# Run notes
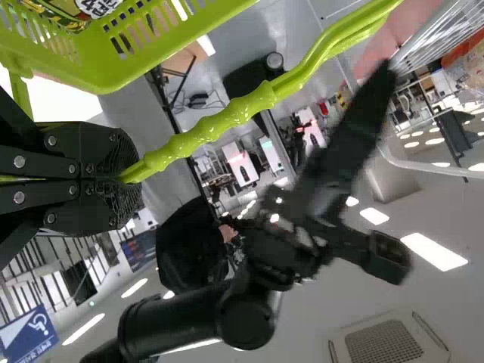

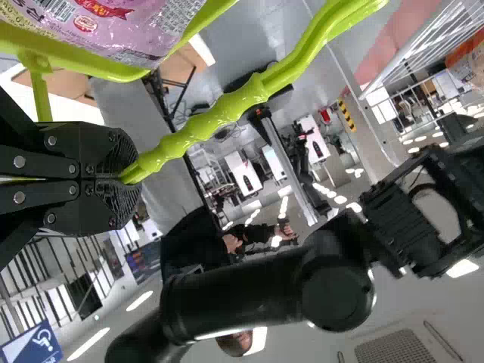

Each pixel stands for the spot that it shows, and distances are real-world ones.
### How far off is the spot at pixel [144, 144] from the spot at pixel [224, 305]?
That's roughly 49.8 inches.

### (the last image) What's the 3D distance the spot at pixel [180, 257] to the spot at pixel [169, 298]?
About 45.9 inches apart.

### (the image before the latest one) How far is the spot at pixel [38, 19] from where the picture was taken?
Roughly 12.4 inches from the viewpoint.

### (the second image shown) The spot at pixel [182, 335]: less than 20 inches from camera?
yep

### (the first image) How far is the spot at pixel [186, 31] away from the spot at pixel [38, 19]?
It's about 6.2 inches.

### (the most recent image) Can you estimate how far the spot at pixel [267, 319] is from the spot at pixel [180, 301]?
4.0 inches

